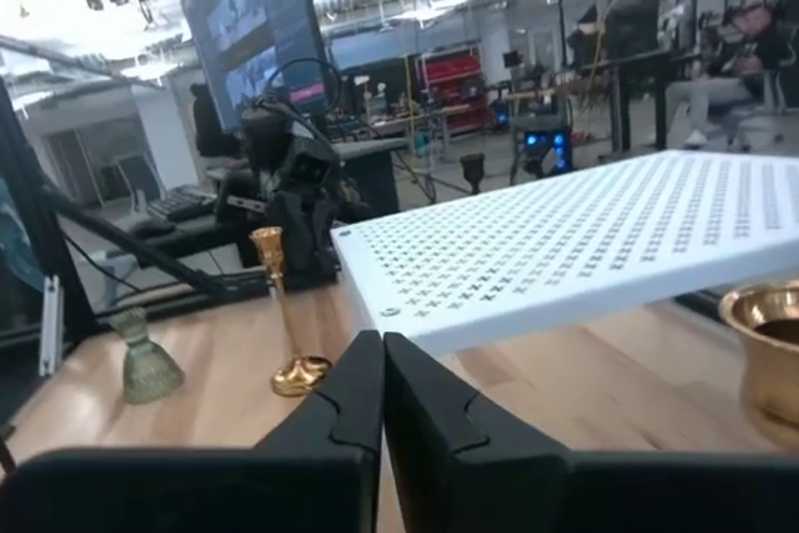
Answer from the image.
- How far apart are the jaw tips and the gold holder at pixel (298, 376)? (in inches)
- 15.5in
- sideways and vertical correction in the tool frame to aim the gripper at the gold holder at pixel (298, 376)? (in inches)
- left: 2.0in, down: 8.5in
